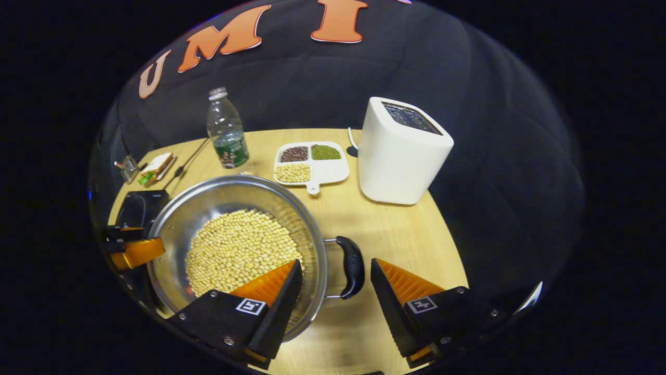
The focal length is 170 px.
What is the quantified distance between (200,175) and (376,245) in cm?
41.5

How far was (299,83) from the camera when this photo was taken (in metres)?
0.41

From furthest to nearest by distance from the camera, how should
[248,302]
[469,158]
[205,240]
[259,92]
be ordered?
[469,158], [259,92], [205,240], [248,302]

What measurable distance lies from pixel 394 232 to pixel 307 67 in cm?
54.0

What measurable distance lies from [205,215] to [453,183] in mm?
804

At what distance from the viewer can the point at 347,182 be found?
313 millimetres

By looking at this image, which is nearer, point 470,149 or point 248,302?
point 248,302

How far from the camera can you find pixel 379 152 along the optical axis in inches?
8.48

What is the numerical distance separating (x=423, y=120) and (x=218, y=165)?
46.4 centimetres

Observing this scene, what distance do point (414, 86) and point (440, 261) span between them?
0.57 m

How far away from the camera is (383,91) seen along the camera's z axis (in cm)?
43.6

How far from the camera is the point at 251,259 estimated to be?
0.563ft

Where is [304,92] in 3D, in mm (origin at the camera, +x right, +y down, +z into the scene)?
(-93, -355, 438)

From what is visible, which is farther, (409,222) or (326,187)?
(326,187)

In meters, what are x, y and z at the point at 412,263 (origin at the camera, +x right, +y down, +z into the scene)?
(0.111, 0.115, 0.197)

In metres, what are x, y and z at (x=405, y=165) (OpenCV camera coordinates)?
(0.099, -0.040, 0.213)

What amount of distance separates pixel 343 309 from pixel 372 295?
4.1 cm

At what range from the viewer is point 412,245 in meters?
0.22

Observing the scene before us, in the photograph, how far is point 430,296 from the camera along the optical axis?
6.2cm

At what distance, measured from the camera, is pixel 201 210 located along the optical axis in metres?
0.19

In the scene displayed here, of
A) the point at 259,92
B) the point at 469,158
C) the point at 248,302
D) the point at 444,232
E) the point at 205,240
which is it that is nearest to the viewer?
the point at 248,302

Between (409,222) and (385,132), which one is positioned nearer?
(385,132)

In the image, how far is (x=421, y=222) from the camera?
251mm
